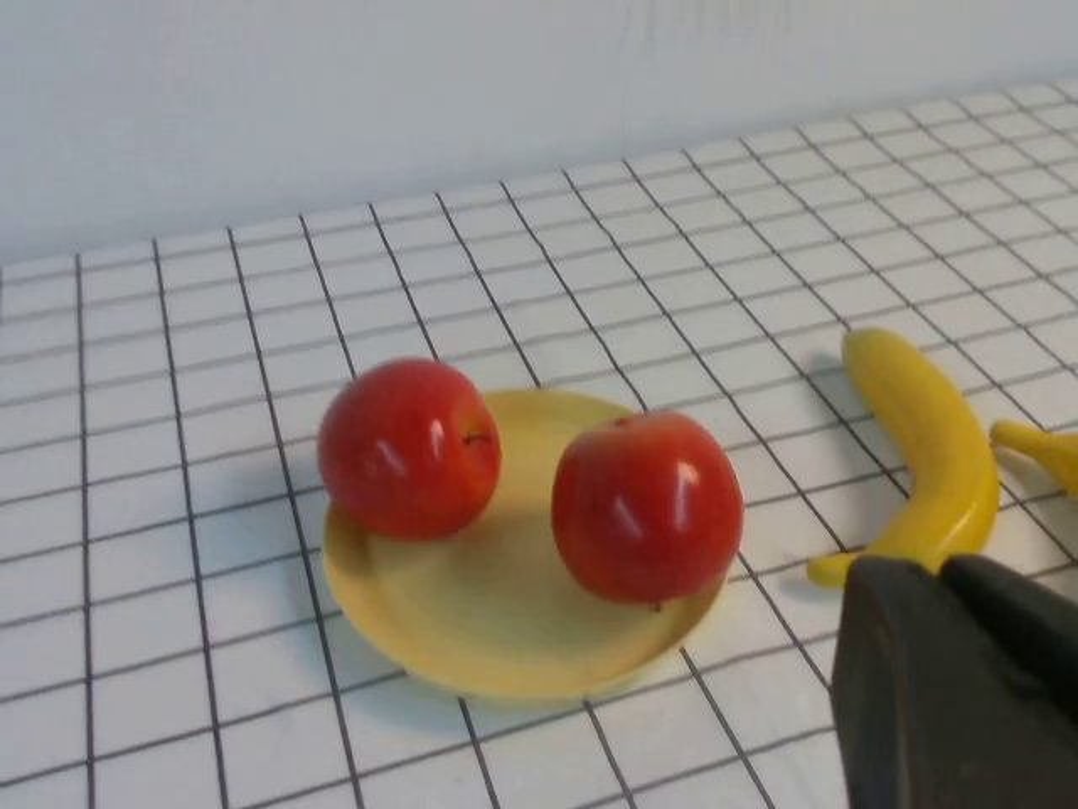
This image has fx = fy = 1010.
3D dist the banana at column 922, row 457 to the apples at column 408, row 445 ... 23.3 cm
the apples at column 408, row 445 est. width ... 8.0 cm
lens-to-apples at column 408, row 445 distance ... 42.4 cm
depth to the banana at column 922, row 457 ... 46.6 cm
